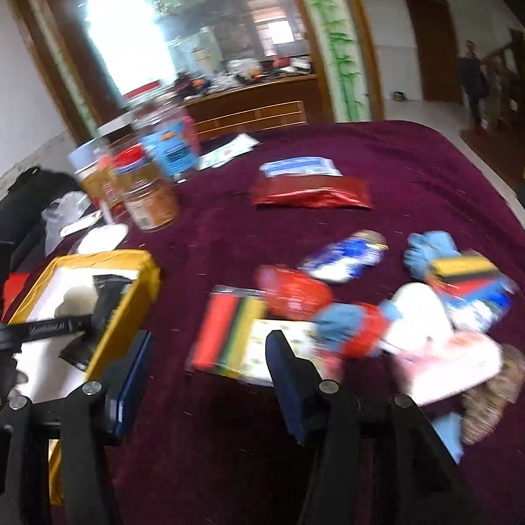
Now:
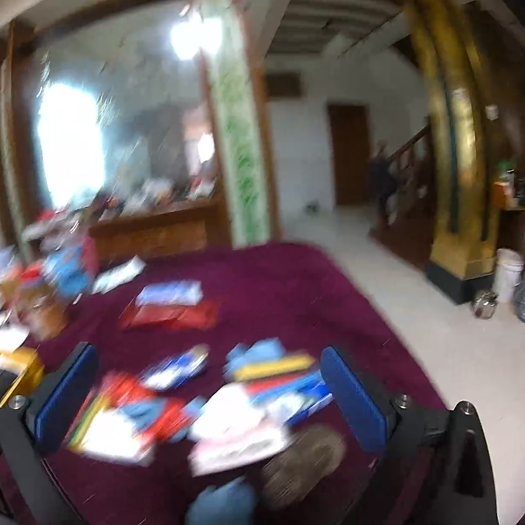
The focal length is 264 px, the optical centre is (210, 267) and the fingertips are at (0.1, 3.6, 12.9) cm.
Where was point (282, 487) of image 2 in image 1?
[478, 415]
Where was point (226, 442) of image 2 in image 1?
[435, 361]
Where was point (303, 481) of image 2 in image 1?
[496, 410]
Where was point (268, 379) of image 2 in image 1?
[461, 279]
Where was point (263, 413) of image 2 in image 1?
[449, 323]
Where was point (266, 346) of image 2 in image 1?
[444, 239]
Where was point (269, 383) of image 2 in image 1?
[465, 285]
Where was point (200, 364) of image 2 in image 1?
[377, 255]
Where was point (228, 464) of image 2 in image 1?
[449, 390]
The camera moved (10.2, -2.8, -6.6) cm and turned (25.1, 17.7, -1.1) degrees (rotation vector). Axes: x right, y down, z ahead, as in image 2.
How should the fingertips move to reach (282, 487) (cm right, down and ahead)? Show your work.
Same point in image 1: (478, 415)
Lens distortion: too large to triangulate
Depth: about 14.6 cm
Right of the camera: about 5.6 cm
Down from the camera: about 17.2 cm
From the fingertips = (right, down, depth) - fingertips = (5.6, 17.2, 14.6) - (0.1, 3.6, 12.9) = (5.5, 13.6, 1.7) cm
Would closing now pinch that exact spot? no
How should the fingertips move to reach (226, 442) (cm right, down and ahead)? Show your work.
Same point in image 1: (435, 361)
Lens distortion: too large to triangulate
Depth: about 17.8 cm
Right of the camera: about 1.2 cm
Down from the camera: about 14.2 cm
From the fingertips = (right, down, depth) - fingertips = (1.2, 14.2, 17.8) - (0.1, 3.6, 12.9) = (1.1, 10.6, 4.9) cm
Would closing now pinch that exact spot? no
